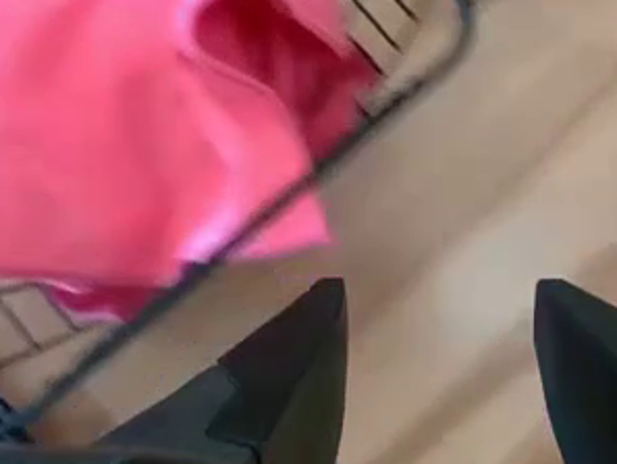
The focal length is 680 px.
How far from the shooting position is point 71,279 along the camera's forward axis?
30.0 cm

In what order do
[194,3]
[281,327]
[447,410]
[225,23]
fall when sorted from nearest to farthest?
[281,327] < [194,3] < [225,23] < [447,410]

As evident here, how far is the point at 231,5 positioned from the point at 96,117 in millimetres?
73

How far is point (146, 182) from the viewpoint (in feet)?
0.957

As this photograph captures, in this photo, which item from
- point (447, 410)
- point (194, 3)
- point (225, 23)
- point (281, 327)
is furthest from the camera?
point (447, 410)

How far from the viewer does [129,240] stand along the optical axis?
0.964 feet

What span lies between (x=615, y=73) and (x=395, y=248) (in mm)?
158

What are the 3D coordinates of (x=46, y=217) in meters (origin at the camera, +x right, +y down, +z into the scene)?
(-0.102, -0.006, 0.277)

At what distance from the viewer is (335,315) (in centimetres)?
9.2

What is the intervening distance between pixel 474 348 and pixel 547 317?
0.878 feet

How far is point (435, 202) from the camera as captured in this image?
1.174 feet

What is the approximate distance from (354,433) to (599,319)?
28.6 centimetres

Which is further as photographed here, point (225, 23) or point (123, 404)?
point (123, 404)

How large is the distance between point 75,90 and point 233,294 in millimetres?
130

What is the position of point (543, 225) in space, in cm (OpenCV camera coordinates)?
(12.8, -0.3, 35.5)

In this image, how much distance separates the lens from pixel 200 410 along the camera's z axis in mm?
67

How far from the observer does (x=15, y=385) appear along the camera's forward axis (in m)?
0.363

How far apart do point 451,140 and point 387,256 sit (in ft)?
0.237

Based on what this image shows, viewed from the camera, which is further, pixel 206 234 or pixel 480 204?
pixel 480 204

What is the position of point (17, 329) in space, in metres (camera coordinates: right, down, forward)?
(-0.146, 0.049, 0.361)

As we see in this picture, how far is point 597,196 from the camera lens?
35.4 cm

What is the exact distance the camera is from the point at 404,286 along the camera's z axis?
0.357 m

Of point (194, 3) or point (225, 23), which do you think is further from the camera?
point (225, 23)
